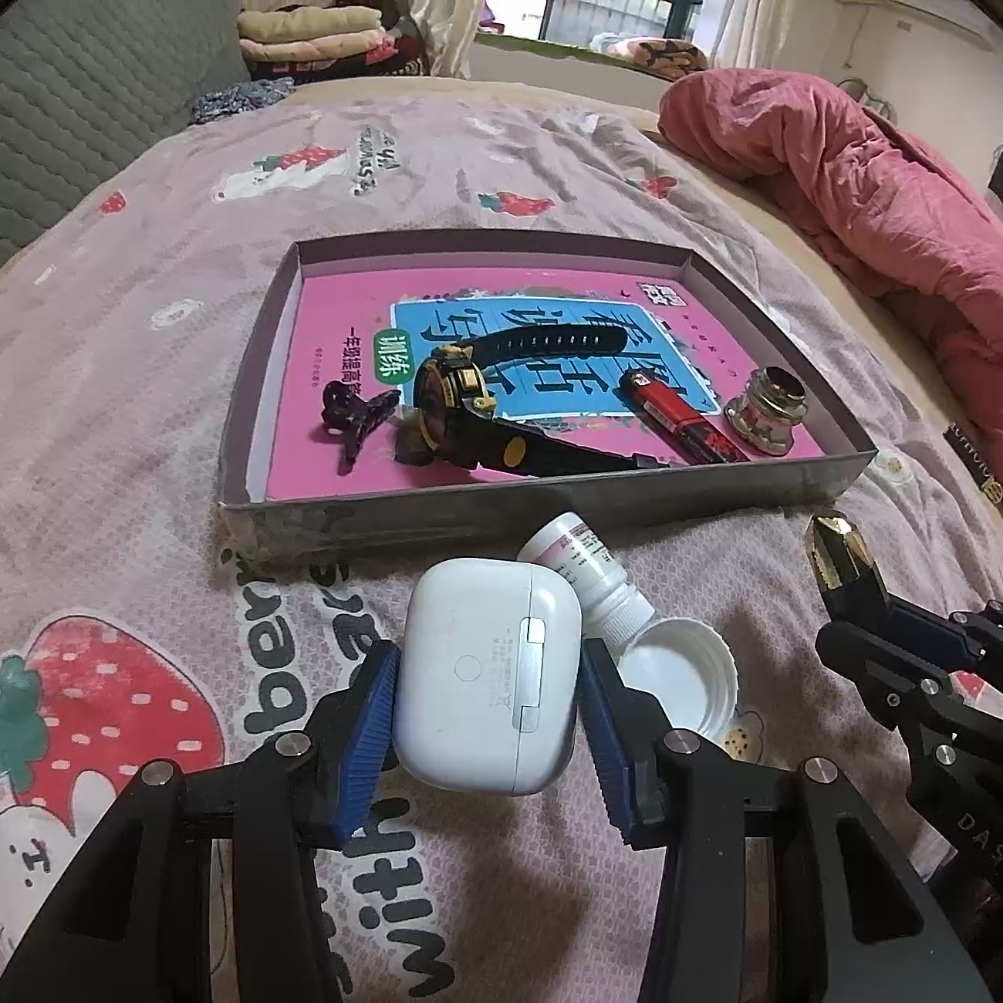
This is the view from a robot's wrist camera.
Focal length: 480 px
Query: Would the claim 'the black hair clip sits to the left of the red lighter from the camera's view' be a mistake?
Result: no
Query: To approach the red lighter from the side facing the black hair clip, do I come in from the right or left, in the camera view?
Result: left
